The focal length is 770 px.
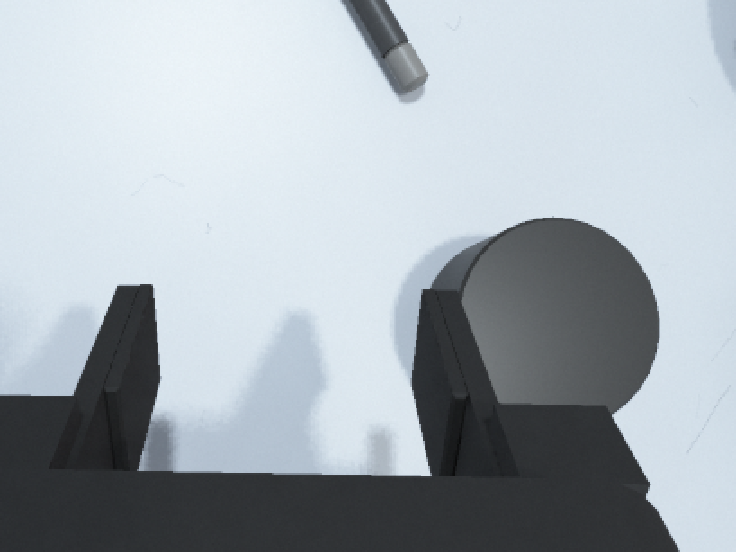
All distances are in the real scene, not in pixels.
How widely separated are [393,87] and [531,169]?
1.56 inches

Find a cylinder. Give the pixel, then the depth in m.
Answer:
(556, 313), 0.164 m

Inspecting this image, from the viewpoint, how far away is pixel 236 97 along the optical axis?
18.3 cm

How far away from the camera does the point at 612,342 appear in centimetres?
16.6

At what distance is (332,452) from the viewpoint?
17.8 centimetres

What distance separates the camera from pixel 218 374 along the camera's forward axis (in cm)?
17.4

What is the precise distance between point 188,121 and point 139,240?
3.1cm

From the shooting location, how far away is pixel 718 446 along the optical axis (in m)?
0.197

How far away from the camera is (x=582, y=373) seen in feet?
0.536

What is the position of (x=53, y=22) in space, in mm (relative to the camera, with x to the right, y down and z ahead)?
(-74, -60, 176)

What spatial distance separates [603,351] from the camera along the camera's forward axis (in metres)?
0.165

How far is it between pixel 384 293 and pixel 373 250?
0.011 metres

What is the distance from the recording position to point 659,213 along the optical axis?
0.660 feet

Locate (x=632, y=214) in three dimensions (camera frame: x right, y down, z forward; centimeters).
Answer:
(6.5, -1.5, 20.0)
